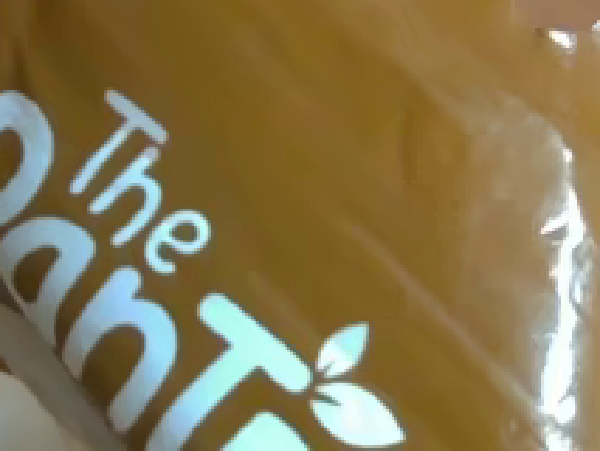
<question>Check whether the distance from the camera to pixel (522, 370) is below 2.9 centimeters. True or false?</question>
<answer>false</answer>
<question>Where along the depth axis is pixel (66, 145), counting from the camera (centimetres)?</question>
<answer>7.6 centimeters</answer>
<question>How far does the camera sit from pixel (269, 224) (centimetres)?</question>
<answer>7.1 centimeters</answer>
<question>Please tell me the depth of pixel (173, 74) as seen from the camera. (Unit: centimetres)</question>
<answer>7.6 centimeters</answer>
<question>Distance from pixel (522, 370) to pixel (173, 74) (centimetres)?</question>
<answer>3.6 centimeters</answer>
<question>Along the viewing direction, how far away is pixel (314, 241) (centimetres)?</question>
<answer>7.0 centimeters</answer>
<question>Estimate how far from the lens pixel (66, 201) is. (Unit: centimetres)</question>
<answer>7.5 centimeters</answer>
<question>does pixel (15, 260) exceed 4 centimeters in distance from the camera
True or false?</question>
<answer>true</answer>
